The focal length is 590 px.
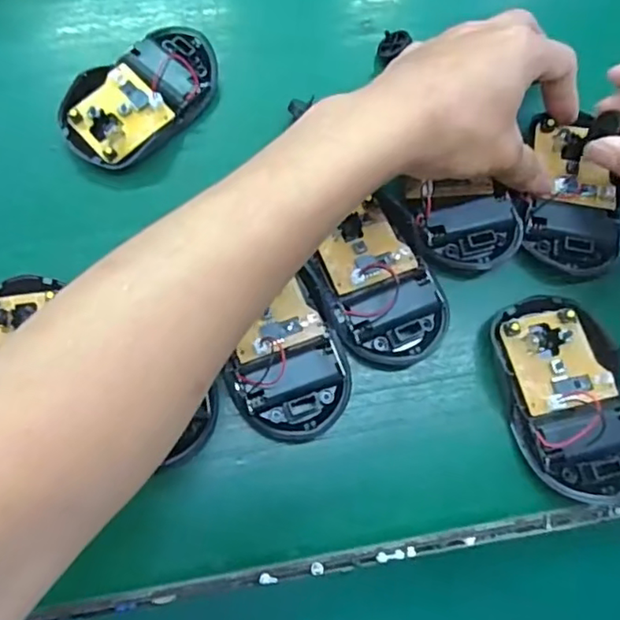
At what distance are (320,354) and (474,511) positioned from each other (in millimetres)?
104

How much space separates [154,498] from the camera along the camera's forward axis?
0.916 ft

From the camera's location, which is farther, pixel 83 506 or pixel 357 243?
pixel 357 243

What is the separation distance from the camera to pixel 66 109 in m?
0.309

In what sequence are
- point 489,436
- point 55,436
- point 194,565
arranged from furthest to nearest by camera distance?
point 489,436, point 194,565, point 55,436

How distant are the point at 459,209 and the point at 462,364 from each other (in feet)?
0.267

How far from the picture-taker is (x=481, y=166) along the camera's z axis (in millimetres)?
278

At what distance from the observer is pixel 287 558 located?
28.4 centimetres

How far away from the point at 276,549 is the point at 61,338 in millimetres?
157

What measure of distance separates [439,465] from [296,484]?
70 mm

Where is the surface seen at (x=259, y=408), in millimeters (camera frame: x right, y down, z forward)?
(-25, 46, 284)

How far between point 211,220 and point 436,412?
16.0 cm

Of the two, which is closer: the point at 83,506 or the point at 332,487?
the point at 83,506

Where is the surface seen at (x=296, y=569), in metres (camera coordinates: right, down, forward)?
(-0.007, 0.119, 0.283)

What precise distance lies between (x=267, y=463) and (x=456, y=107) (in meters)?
0.183

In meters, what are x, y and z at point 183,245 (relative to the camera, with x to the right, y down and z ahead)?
(-0.044, -0.023, 0.203)

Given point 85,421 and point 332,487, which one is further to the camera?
point 332,487

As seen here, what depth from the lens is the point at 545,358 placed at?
310mm

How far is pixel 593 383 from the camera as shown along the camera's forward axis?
0.310 meters

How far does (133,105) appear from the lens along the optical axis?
1.033 ft

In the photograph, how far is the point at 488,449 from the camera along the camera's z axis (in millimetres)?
307

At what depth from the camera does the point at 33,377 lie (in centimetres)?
17.5

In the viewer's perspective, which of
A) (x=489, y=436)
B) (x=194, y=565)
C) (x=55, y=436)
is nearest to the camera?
(x=55, y=436)
